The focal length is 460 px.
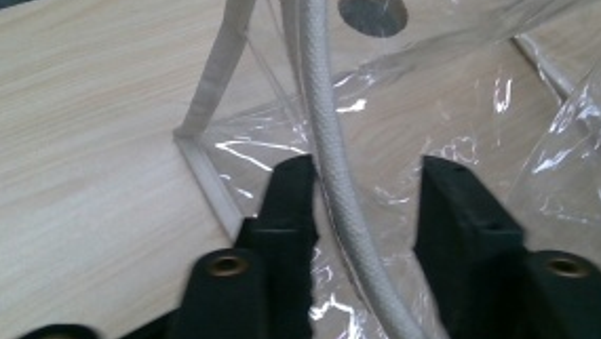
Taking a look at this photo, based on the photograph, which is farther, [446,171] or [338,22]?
[338,22]

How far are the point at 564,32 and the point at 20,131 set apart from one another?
14.30 inches

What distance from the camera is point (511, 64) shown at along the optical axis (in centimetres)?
31.1

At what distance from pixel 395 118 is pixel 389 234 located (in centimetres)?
7.4

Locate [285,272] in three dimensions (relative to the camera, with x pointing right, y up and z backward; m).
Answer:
(-0.002, -0.017, -0.077)

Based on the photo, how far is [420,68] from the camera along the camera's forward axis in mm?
296

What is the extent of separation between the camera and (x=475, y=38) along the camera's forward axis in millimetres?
315

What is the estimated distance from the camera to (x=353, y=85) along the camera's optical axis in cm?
28.1

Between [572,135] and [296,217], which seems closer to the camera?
[296,217]

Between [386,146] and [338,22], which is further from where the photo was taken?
[338,22]

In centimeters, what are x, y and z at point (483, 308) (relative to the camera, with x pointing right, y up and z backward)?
(3.1, -2.3, -7.5)

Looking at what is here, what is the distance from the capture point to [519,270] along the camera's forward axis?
71mm

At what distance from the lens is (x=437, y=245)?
0.089 metres

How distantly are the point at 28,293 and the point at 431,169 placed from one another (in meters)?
0.195

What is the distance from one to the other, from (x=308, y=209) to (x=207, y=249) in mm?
157

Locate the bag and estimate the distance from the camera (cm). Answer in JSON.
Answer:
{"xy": [471, 110], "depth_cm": 28.9}

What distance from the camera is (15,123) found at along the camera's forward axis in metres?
0.239

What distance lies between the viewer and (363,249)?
8.3 centimetres
